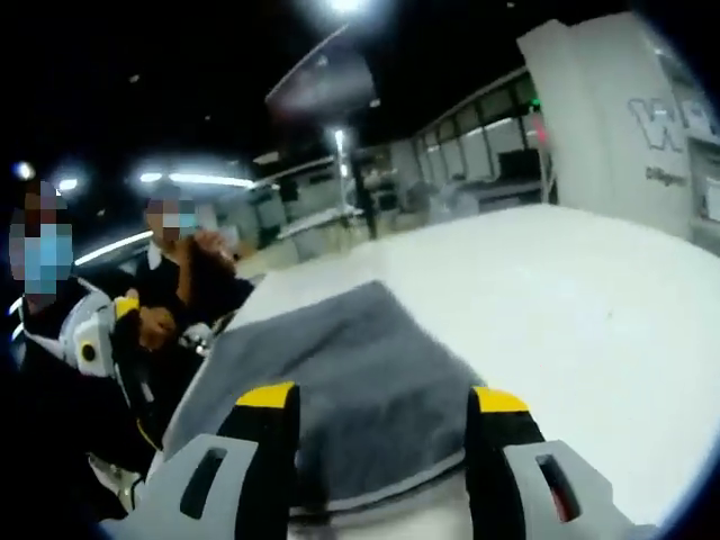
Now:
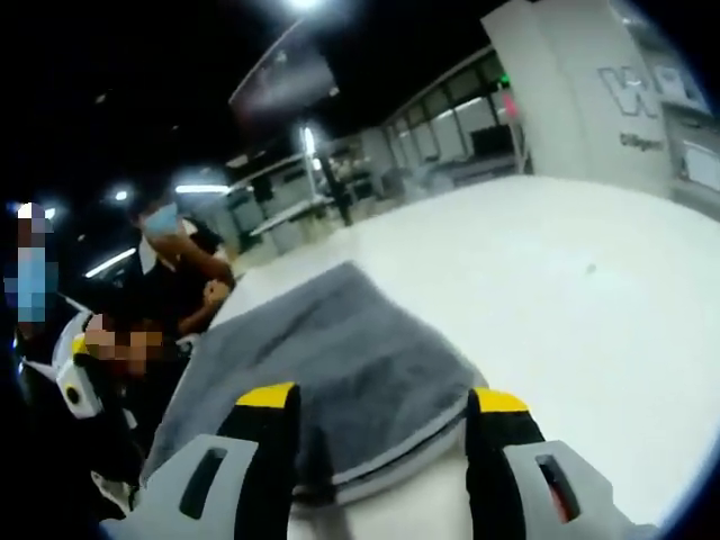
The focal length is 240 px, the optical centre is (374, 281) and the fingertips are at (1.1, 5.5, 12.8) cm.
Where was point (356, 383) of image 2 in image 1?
[387, 412]
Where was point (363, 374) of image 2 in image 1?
[394, 404]
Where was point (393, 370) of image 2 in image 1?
[422, 399]
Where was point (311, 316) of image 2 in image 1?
[339, 335]
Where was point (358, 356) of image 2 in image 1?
[388, 381]
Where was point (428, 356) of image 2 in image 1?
[456, 388]
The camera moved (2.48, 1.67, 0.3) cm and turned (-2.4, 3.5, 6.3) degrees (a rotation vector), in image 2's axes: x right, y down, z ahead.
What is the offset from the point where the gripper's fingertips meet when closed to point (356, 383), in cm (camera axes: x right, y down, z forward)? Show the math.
Match in image 1: (387, 412)
Lens distortion: too large to triangulate
Depth ≈ 17.9 cm
Right of the camera ≈ -1.5 cm
Down from the camera ≈ 8.1 cm
From the fingertips = (right, down, depth) - fingertips = (-1.5, 8.1, 17.9) - (1.1, 5.5, 12.8) = (-2.6, 2.6, 5.1) cm
Would the fingertips close on that exact spot? no
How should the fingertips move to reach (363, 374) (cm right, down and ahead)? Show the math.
Match in image 1: (394, 404)
Lens distortion: too large to triangulate
Depth ≈ 18.6 cm
Right of the camera ≈ -0.9 cm
Down from the camera ≈ 7.6 cm
From the fingertips = (right, down, depth) - fingertips = (-0.9, 7.6, 18.6) - (1.1, 5.5, 12.8) = (-2.0, 2.1, 5.8) cm
Would the fingertips close on that exact spot? no
